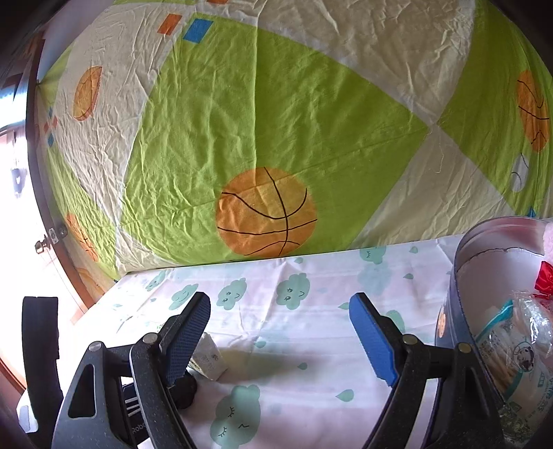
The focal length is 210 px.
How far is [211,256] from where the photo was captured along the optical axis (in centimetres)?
35.8

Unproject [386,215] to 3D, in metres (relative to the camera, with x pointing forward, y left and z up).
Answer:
(0.276, -0.154, 0.033)

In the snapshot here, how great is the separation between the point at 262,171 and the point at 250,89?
0.347 feet

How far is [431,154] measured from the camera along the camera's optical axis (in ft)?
0.697

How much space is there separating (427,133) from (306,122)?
0.517 ft

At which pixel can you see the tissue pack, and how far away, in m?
[209,361], 0.160 m

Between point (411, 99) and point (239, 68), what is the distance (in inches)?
8.20

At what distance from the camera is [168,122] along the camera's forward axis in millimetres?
236

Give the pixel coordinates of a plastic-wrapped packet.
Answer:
(518, 345)

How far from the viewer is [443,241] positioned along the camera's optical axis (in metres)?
0.249

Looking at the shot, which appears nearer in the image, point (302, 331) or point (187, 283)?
point (302, 331)

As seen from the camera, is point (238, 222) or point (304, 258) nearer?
point (238, 222)

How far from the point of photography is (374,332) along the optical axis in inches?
3.15

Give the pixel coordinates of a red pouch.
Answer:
(544, 280)

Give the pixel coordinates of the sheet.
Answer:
(311, 345)

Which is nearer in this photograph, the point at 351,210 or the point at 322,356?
the point at 322,356

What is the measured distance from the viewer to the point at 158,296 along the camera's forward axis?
0.336 metres

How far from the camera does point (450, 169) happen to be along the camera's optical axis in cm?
22.0

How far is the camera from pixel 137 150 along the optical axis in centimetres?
26.4

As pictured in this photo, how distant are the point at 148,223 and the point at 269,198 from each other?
235 millimetres

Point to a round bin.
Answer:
[484, 263]

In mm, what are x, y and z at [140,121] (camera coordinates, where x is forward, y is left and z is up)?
(239, 214, 181)
